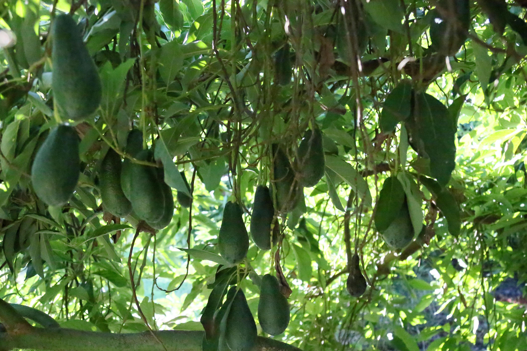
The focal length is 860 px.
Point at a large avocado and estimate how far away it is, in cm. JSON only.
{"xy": [72, 71], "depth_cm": 102.7}
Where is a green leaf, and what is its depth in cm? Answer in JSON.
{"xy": [433, 135], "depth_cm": 120.9}
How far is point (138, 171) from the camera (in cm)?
123.1
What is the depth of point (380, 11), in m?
1.229
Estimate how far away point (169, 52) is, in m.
1.414
